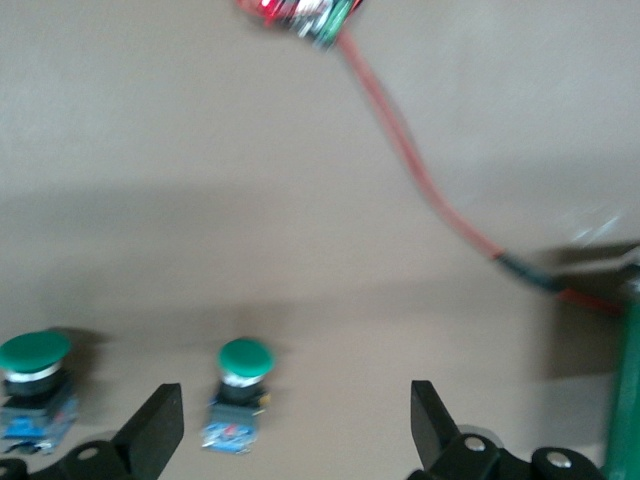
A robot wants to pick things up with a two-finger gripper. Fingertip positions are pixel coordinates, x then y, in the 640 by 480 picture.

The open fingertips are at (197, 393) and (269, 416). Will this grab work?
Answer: Yes

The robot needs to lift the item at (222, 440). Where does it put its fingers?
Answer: [[199, 385], [277, 394]]

